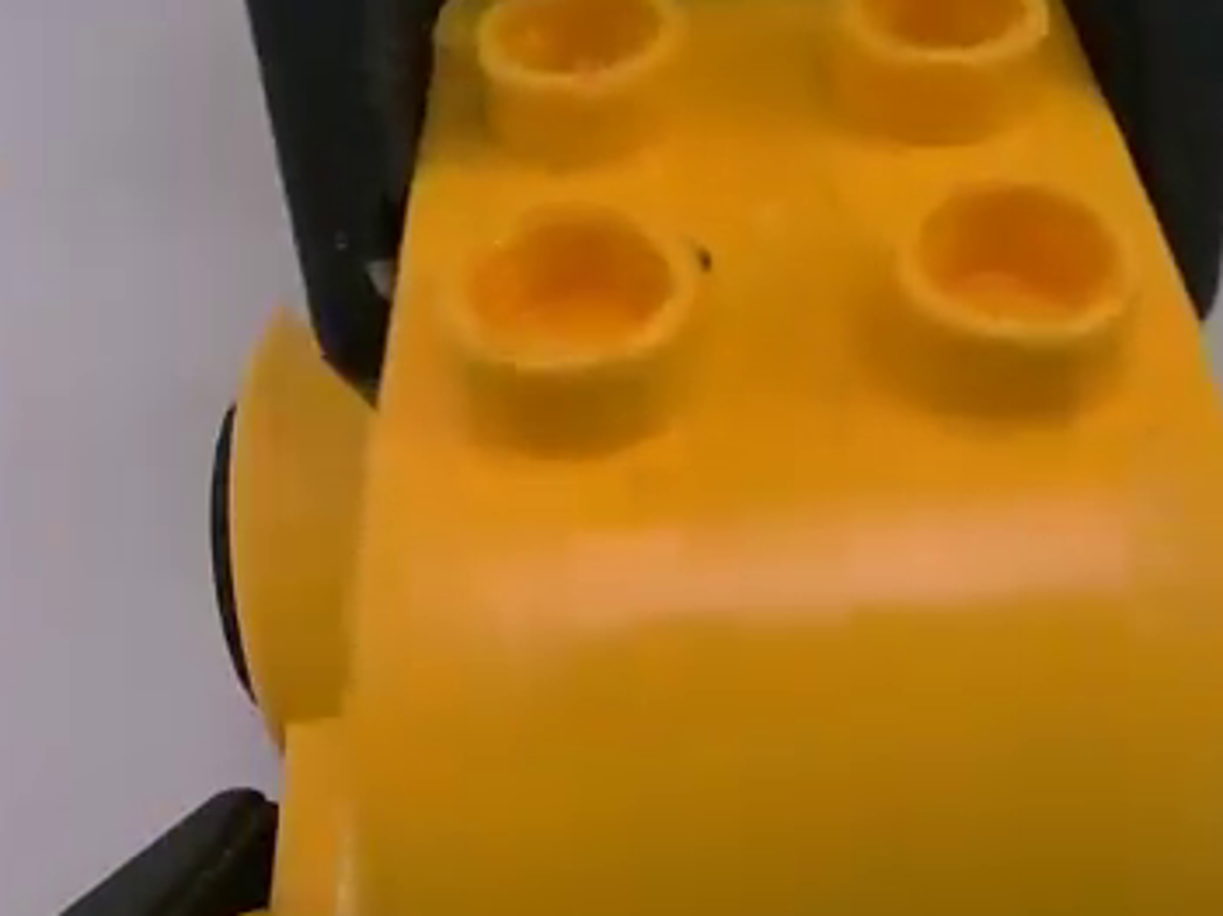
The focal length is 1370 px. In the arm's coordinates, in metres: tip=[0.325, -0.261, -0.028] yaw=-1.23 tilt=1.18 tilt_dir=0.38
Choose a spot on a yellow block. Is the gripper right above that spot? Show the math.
Yellow block: pixel (834, 774)
Going straight down, the gripper lands at: (719, 862)
Gap right in the image ≈ 0.009 m
Gap up in the image ≈ -0.018 m (as if seen from straight overhead; perspective puts the point's pixel above the landing spot)
Image right, in the arm's axes = (cos(yaw), sin(yaw)) = (cos(-1.23), sin(-1.23)) = (0.334, -0.942)
Image up, in the arm's axes = (-sin(yaw), cos(yaw)) = (0.942, 0.334)
Move = gap right × image right + gap up × image up = 0.009 × (0.334, -0.942) + (-0.018) × (0.942, 0.334) = (-0.014, -0.014) m
Target = tip + move = (0.325, -0.261) + (-0.014, -0.014) = (0.311, -0.275) m
Distance to move = √((-0.014)² + (-0.014)²) = 0.01980 m
Lined up (within 0.02 m)? 0.01980 < 0.02, so yes
